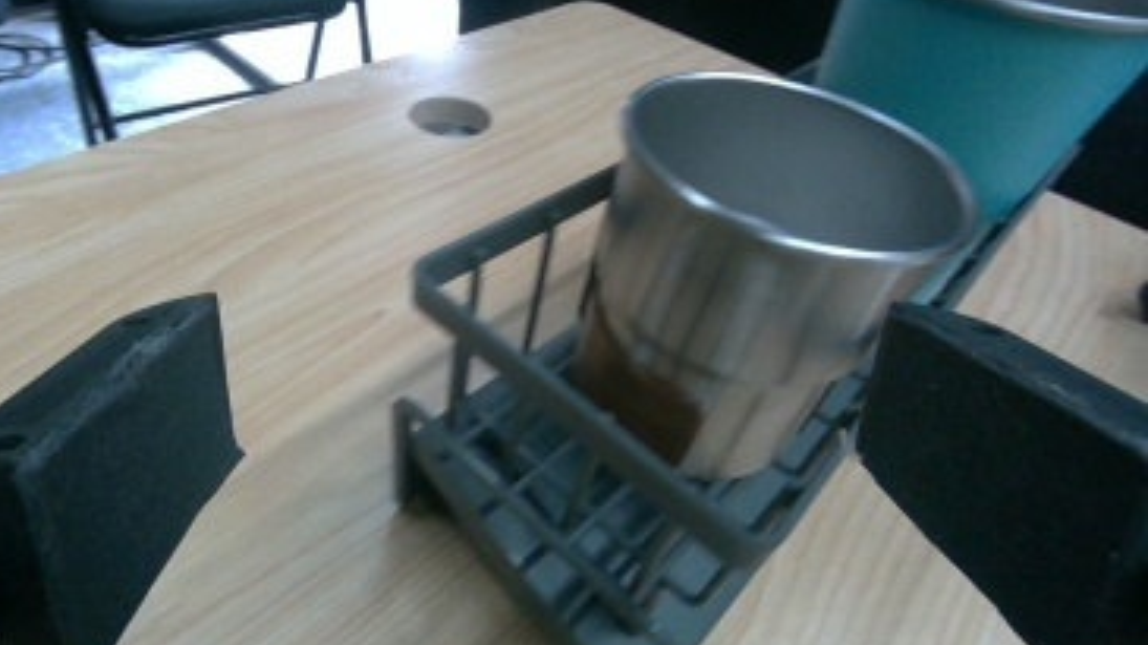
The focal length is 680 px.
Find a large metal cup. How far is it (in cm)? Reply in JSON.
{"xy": [822, 218], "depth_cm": 18.5}
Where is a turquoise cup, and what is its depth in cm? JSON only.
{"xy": [989, 42], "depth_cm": 16.2}
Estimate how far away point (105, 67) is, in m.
1.56
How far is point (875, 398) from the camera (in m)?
0.09
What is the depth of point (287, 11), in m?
0.96
